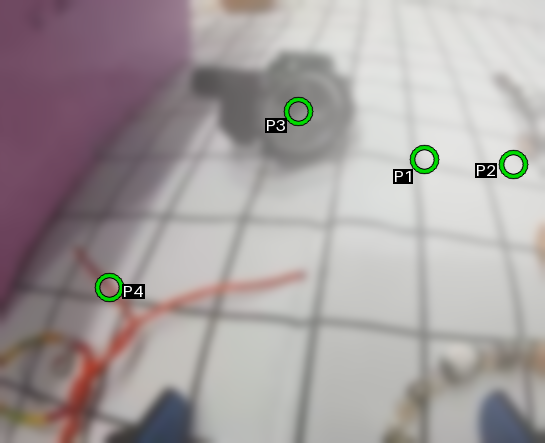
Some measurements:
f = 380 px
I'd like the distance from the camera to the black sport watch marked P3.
Estimated at 17.4 cm.
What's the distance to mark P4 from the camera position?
Around 15.0 cm.
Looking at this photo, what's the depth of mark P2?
The camera is 18.1 cm from mark P2.
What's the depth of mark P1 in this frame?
The camera is 18.5 cm from mark P1.
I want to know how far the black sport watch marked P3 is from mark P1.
My estimate is 6.9 cm.
